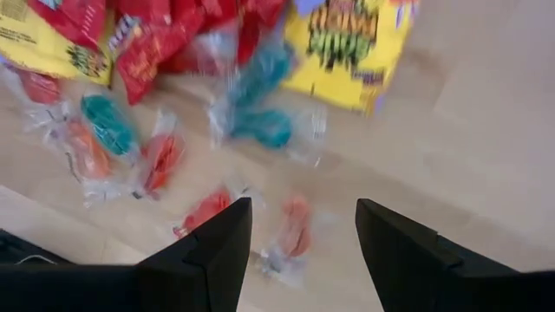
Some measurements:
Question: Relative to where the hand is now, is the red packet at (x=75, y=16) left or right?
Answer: Left.

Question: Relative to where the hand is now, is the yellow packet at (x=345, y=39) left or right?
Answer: Right.

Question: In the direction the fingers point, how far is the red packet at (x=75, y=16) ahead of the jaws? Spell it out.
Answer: Nine centimetres.

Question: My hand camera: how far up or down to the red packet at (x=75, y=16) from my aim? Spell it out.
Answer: Up eight centimetres.

